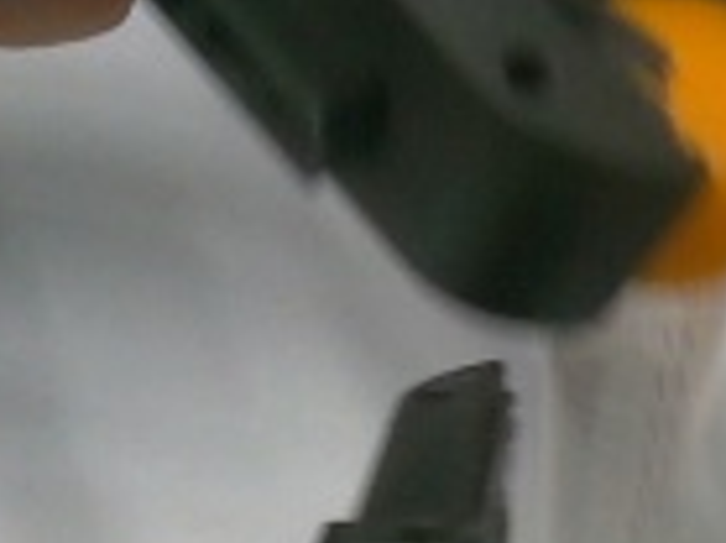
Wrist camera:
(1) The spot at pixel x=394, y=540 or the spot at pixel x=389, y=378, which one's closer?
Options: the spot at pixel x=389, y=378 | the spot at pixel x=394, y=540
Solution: the spot at pixel x=394, y=540
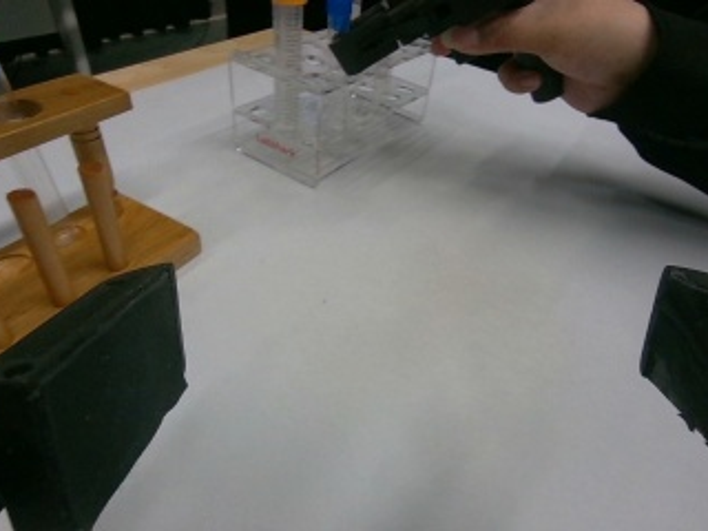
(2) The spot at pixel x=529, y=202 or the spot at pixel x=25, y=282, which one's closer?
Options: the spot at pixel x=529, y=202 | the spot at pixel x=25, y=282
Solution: the spot at pixel x=25, y=282
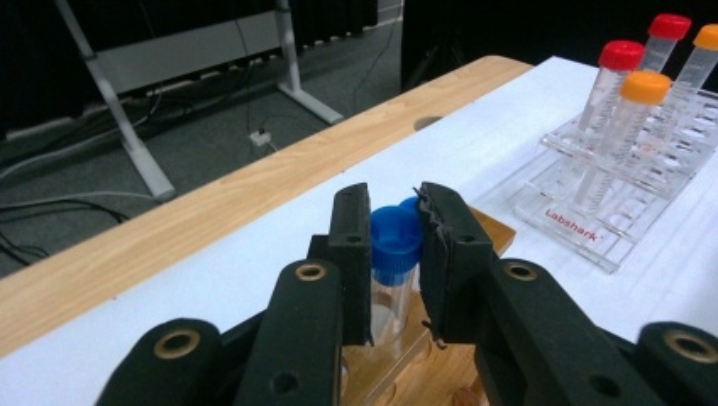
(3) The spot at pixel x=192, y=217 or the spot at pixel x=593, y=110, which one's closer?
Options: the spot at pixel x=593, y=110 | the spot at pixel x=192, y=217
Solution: the spot at pixel x=593, y=110
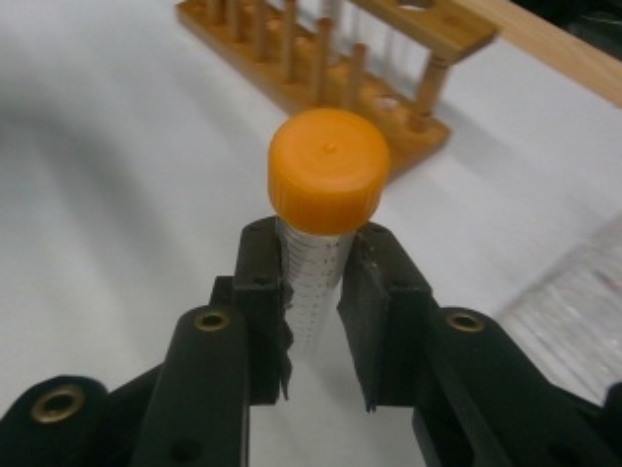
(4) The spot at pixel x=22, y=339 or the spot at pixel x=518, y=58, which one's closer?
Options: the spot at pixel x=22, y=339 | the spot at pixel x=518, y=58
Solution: the spot at pixel x=22, y=339
